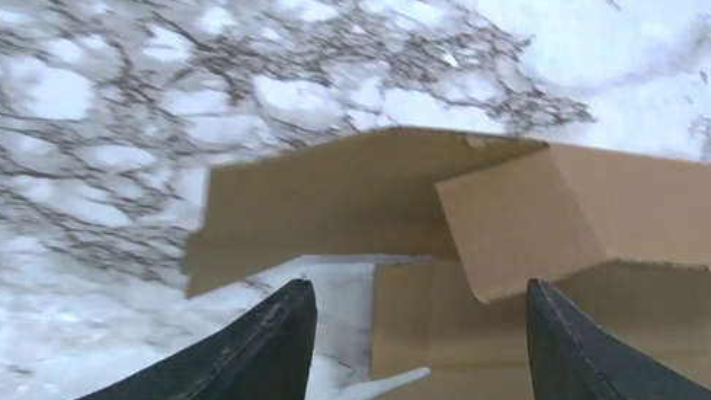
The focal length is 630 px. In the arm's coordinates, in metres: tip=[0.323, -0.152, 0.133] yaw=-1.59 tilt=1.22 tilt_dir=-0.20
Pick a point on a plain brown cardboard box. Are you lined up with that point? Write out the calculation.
Plain brown cardboard box: pixel (655, 234)
Spot straight below the gripper: (298, 343)
Offset right in the image ≈ 0.078 m
Offset up in the image ≈ 0.023 m
Image right, in the arm's axes = (cos(yaw), sin(yaw)) = (cos(-1.59), sin(-1.59)) = (-0.019, -1.000)
Image up, in the arm's axes = (-sin(yaw), cos(yaw)) = (1.000, -0.019)
Move = offset right × image right + offset up × image up = 0.078 × (-0.019, -1.000) + 0.023 × (1.000, -0.019) = (0.022, -0.078) m
New position = tip + move = (0.323, -0.152) + (0.022, -0.078) = (0.345, -0.230) m
Length of the move = √(0.022² + (-0.078)²) = 0.081 m
Lined up (within 0.02 m)? 0.081 ≥ 0.02, so no
